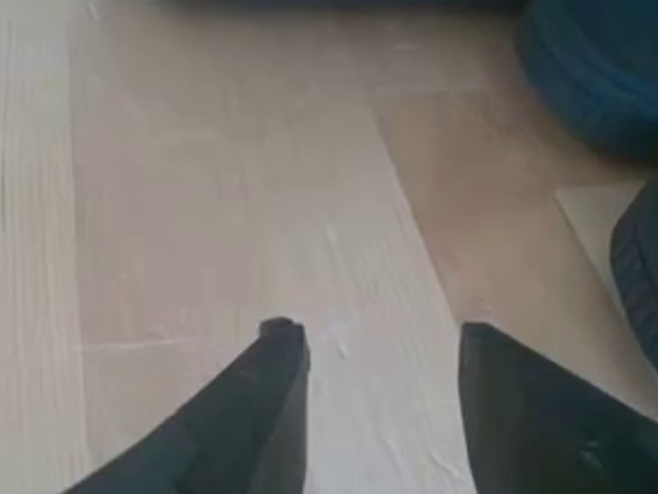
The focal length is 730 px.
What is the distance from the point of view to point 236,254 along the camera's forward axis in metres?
0.201

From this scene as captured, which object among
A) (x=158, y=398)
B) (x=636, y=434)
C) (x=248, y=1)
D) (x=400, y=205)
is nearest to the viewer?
(x=636, y=434)

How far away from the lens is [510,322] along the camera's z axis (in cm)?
20.3

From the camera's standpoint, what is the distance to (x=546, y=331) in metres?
0.203

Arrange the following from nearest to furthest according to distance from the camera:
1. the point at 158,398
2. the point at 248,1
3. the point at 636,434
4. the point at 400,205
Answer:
the point at 636,434
the point at 158,398
the point at 400,205
the point at 248,1

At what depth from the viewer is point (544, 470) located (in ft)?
0.244

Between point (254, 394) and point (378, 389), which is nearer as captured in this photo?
point (254, 394)

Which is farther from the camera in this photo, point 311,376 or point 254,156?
point 254,156

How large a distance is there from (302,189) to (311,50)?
2.66 inches

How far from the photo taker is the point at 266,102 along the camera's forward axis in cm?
24.1

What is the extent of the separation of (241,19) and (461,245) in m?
0.119

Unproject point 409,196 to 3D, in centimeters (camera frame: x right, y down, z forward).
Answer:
(2.5, -1.6, 22.6)

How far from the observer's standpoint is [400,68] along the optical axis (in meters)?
0.264

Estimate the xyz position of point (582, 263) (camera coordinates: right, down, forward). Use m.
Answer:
(0.076, 0.005, 0.219)

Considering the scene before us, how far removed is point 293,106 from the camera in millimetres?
242

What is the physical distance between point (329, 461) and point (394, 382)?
2.8 cm

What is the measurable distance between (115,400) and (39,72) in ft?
0.388

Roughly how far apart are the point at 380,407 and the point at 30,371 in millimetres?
85

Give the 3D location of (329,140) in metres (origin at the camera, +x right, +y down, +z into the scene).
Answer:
(0.000, -0.034, 0.235)

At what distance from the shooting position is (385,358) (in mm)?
190

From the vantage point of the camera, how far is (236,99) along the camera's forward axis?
0.785 feet

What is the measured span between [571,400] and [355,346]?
4.54 inches

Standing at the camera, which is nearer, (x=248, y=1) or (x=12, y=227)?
(x=12, y=227)
